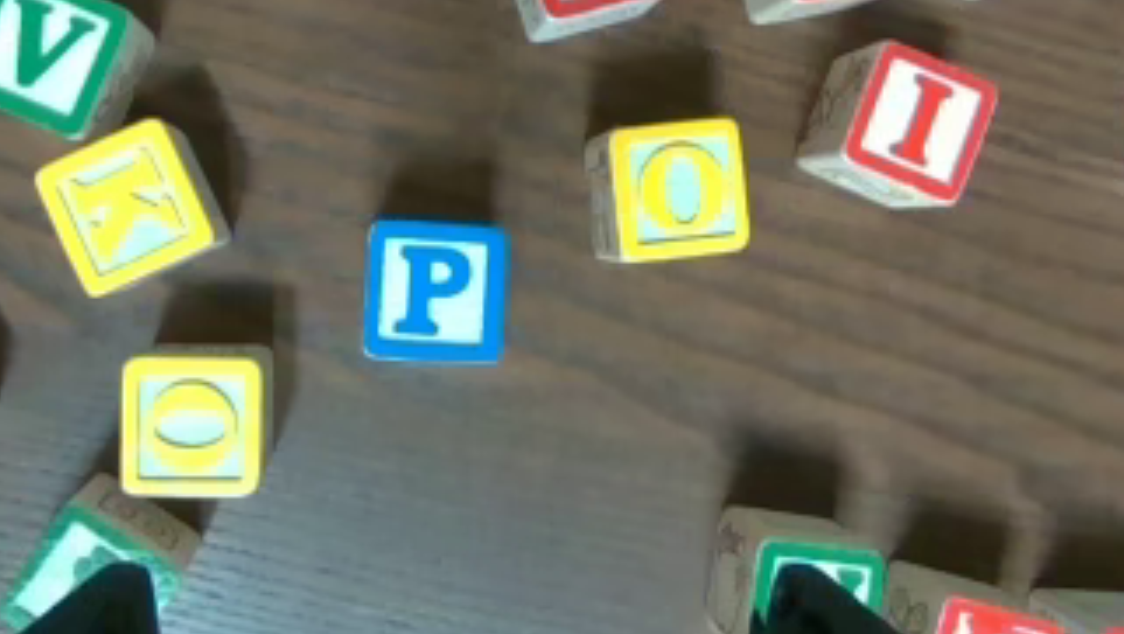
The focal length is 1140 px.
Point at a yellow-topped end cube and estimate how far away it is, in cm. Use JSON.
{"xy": [197, 390], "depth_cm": 24.5}
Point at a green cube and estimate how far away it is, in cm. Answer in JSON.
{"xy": [57, 54], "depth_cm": 24.3}
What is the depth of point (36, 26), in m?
0.243
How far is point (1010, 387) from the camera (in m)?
0.289
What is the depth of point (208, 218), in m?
0.245
